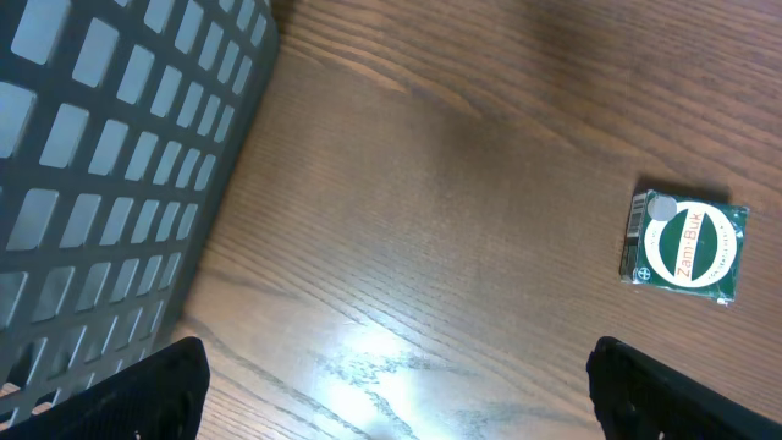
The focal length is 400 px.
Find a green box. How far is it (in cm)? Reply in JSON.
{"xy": [686, 231], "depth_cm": 25.7}
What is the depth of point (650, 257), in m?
0.26
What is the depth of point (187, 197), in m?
0.26
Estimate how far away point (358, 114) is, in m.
0.32
